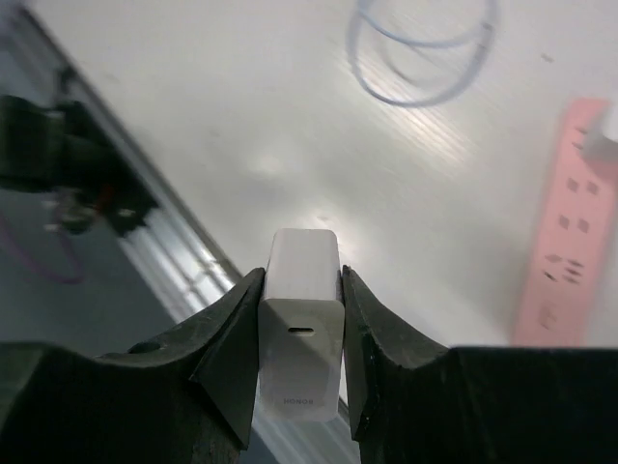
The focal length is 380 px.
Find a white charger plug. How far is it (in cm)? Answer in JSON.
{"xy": [301, 313], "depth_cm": 12.3}
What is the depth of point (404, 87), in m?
0.353
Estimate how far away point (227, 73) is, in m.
0.424
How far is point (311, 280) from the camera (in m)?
0.131
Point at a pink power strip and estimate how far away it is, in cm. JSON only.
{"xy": [575, 227], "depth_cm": 27.9}
